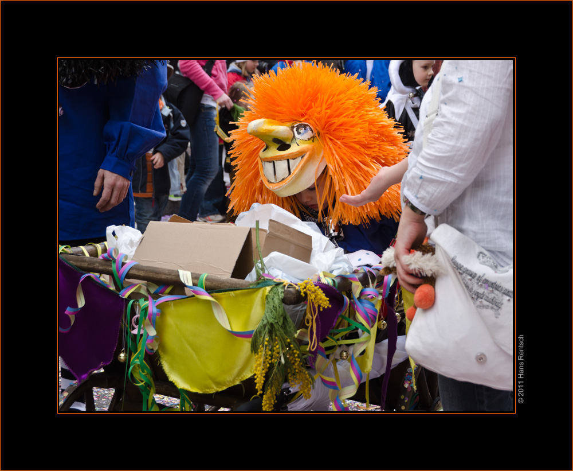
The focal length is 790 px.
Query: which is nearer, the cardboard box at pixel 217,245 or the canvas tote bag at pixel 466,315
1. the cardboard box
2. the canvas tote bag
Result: 2
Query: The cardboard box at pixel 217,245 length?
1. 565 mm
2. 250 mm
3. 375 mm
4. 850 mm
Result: 1
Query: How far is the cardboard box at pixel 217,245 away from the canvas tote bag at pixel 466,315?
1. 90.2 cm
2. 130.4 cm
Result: 1
